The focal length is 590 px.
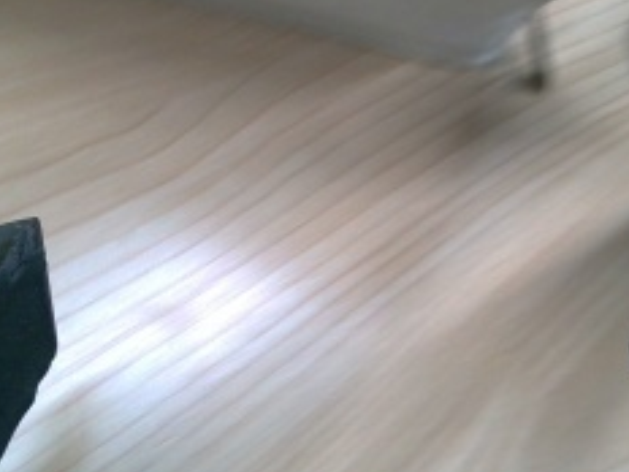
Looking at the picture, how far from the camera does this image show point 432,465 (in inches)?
5.08

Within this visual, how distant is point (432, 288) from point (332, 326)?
0.097 feet

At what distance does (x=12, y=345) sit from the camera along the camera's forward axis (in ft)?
0.237

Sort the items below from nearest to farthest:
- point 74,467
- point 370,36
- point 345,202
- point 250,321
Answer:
point 74,467, point 250,321, point 345,202, point 370,36

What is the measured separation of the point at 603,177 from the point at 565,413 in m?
0.081

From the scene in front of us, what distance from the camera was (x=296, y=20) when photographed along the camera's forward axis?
0.185 metres

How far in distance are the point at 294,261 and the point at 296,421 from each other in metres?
0.038

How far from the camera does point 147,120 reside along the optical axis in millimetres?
154

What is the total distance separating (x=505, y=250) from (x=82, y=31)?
0.439ft

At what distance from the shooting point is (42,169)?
0.139m

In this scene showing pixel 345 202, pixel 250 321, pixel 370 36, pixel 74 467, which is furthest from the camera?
pixel 370 36

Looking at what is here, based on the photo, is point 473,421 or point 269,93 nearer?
point 473,421

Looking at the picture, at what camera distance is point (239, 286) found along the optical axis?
0.138 metres

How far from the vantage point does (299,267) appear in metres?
0.145

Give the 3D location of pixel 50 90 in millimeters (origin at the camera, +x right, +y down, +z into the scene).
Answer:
(-70, -38, 151)

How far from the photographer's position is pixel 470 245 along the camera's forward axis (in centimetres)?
16.2

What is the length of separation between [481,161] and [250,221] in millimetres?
75

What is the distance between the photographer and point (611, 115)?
0.205 meters

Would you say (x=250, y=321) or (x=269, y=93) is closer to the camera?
(x=250, y=321)

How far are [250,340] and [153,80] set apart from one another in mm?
80

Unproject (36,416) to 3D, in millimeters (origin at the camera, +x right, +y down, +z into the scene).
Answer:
(-55, 35, 113)

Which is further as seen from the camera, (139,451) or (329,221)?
(329,221)

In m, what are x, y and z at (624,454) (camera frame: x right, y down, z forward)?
(0.073, 0.051, 0.142)
